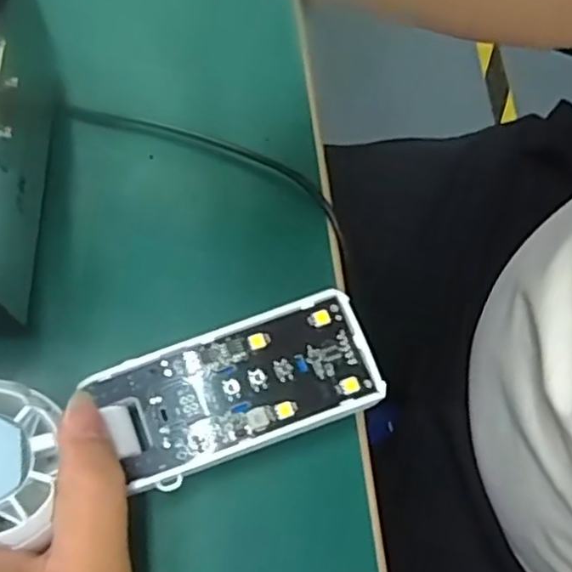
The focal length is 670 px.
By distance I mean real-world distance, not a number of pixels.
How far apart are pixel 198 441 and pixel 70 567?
0.061 m

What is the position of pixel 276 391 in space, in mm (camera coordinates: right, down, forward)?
(-4, 39, 241)

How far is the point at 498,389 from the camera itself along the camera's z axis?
1.213 feet

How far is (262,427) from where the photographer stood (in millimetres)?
234

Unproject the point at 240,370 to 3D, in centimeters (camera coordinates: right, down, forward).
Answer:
(-1.7, 3.2, 24.2)

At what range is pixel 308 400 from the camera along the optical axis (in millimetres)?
240

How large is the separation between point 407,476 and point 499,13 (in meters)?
0.257

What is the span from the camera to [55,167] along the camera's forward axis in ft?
0.935

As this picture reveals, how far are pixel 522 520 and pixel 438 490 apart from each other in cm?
5.7

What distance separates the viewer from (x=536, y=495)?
345 millimetres

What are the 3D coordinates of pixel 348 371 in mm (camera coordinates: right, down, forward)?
(22, 33, 245)

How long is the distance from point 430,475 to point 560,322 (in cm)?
13.5

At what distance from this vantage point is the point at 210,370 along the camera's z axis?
0.792 ft

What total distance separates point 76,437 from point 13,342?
79mm

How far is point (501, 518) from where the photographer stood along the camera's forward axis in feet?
1.277

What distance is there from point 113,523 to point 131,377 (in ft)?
0.187

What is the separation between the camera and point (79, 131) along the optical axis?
28.8 cm

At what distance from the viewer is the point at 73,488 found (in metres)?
0.199
